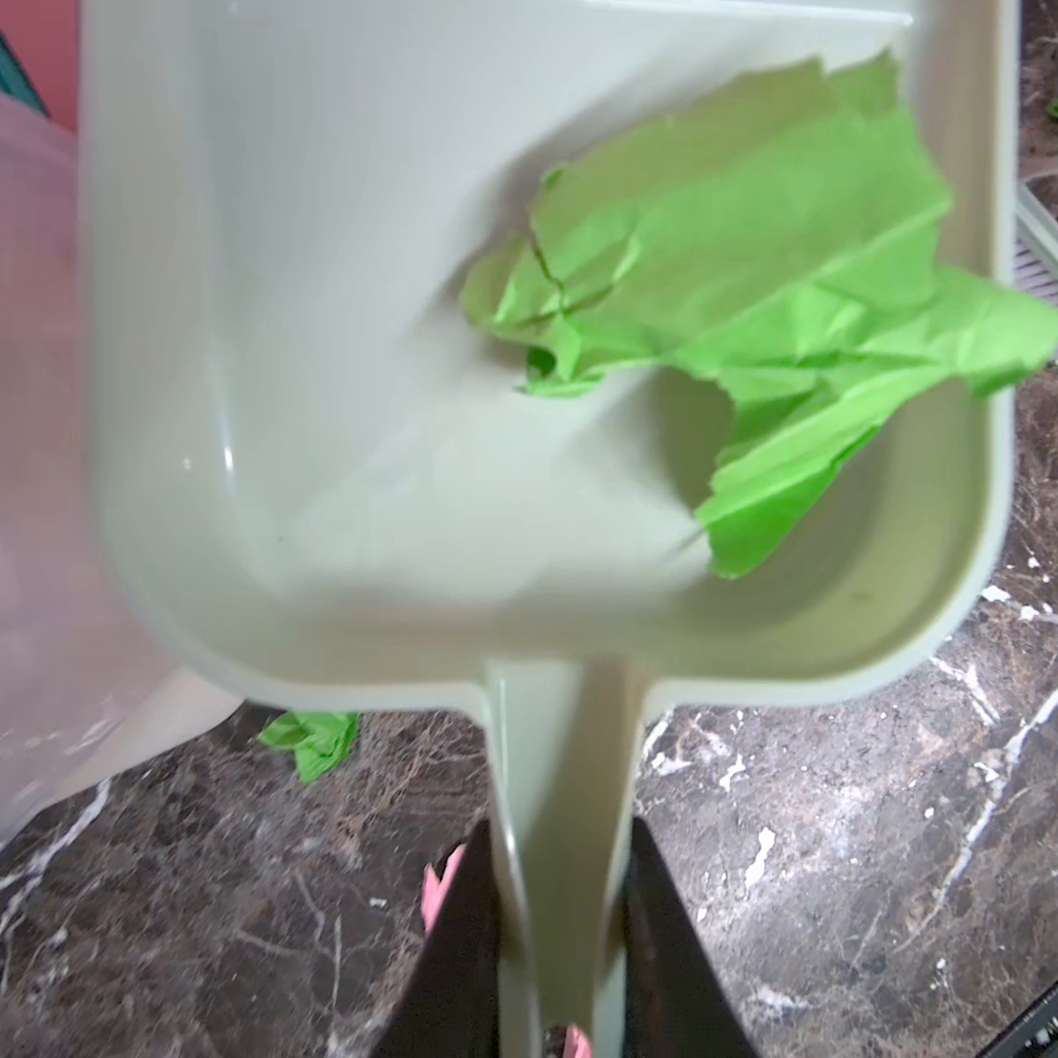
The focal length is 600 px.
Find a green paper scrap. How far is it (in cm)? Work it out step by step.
Position in the image: (727, 251)
Edges: (637, 126), (861, 445)
Size in pixels = sqrt((861 - 637)^2 + (445 - 126)^2) = 390 px
Actual size: about 5.1 cm
Depth = focal length * actual size / size in pixels = 600 * 5.1 / 390 = 7.8 cm
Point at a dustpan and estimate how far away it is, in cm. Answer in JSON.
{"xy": [380, 534], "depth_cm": 9.1}
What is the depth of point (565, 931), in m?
0.07
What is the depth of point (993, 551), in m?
0.07
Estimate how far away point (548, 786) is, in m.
0.07
